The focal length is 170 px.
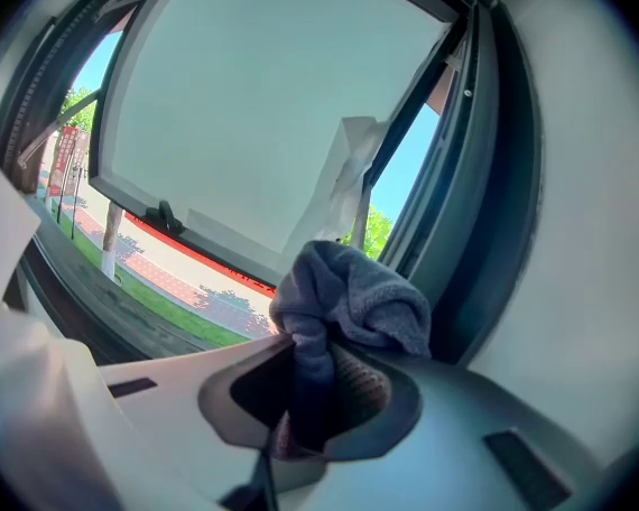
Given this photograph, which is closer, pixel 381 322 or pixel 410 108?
pixel 381 322

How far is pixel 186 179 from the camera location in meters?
0.310

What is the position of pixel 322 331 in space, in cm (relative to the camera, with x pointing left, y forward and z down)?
(-0.2, 9.5, 4.4)

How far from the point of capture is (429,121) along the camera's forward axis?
0.767 ft

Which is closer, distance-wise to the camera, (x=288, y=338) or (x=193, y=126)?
(x=288, y=338)

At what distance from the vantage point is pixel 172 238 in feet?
1.054

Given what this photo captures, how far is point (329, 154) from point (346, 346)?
32.5 centimetres

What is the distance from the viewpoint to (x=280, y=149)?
0.294m

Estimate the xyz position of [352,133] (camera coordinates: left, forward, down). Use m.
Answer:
(-0.061, 0.263, -0.219)

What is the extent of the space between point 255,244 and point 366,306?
35.2cm

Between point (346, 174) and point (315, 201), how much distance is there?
3.75 inches

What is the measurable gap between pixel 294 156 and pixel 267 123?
0.086m

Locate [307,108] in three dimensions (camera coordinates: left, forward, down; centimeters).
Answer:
(2.1, 25.8, -27.9)

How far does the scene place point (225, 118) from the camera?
0.259m

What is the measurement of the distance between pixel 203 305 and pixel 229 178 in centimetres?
275.3

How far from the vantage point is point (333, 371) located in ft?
0.309

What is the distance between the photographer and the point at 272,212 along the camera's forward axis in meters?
0.352

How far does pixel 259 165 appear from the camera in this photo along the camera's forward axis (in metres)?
0.307

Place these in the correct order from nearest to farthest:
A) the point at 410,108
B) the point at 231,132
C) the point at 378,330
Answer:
the point at 378,330
the point at 410,108
the point at 231,132

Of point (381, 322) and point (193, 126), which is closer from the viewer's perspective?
point (381, 322)

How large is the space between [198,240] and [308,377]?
403 mm

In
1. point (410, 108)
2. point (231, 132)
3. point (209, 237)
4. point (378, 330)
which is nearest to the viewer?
point (378, 330)

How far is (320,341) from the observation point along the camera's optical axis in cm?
9.3
